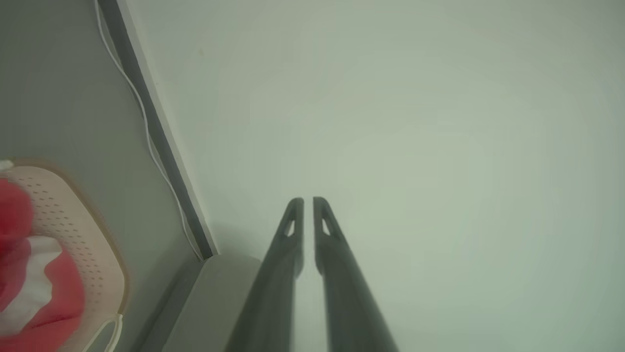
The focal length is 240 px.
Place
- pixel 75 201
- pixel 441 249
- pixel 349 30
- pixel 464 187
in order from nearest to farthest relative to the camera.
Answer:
pixel 75 201, pixel 349 30, pixel 464 187, pixel 441 249

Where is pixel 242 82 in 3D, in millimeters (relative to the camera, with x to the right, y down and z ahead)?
(-180, -260, 605)

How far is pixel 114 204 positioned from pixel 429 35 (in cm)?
82.9

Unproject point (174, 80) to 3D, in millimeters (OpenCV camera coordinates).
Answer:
(-365, -272, 614)

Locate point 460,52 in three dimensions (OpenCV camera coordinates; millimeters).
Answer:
(333, -301, 531)

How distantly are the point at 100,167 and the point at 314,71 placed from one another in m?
0.544

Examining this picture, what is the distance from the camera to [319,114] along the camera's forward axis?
632 millimetres

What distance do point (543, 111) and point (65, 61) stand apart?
3.550 feet

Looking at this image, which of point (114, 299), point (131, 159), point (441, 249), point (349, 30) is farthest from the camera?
point (441, 249)

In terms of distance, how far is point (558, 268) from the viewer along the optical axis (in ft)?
2.650

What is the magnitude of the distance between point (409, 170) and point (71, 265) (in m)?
0.769

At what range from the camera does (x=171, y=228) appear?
76.9cm

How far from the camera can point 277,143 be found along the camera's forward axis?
68.2cm

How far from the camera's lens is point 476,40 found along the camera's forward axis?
0.516 metres

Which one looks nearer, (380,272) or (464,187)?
(464,187)

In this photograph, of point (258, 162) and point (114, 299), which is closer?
point (114, 299)

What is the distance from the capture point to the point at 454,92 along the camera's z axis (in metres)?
0.575

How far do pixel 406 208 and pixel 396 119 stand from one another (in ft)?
0.954

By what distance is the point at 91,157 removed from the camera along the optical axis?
19.80 inches

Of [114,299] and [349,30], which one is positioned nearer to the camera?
[114,299]

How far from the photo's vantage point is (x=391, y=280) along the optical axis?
0.927 meters

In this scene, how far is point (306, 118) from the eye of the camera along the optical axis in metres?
0.639

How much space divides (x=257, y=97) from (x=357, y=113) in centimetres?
26.4
